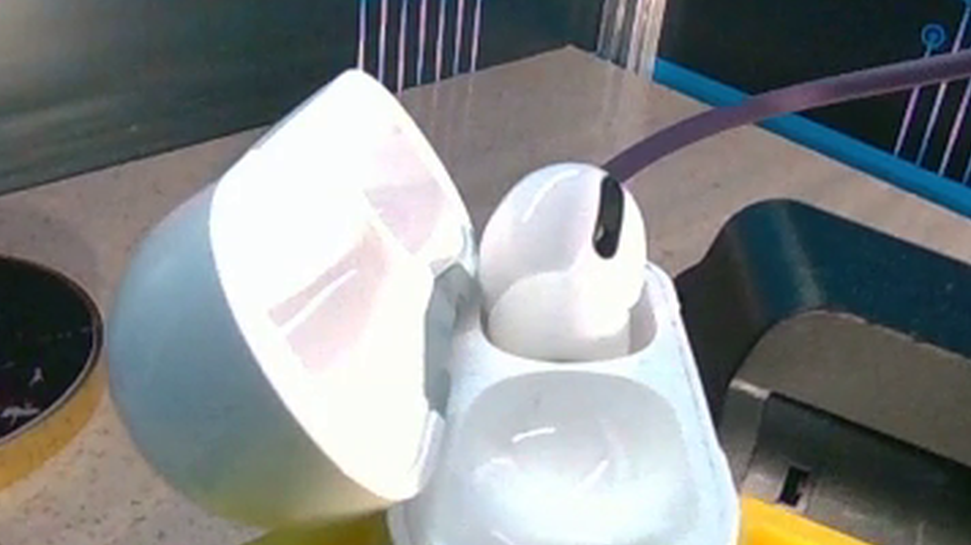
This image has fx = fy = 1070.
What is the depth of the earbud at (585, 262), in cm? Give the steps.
Actual span ≈ 1.4 cm
Edges: (478, 262), (645, 262)
Span in pixels = 645 − 478 = 167 px
Distance from the camera = focal length × actual span ÷ span in pixels = 1070 × 1.4 ÷ 167 = 9.0 cm
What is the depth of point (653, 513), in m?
0.06
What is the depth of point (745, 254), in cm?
17.2
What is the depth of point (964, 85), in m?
0.75
